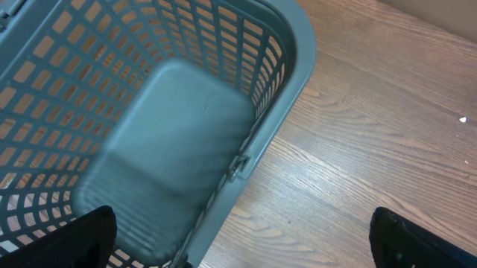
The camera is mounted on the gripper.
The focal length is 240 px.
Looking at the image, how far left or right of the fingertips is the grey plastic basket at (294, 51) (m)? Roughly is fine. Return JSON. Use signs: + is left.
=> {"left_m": -0.05}
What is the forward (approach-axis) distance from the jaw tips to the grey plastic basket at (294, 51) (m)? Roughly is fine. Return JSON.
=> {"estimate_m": 0.16}
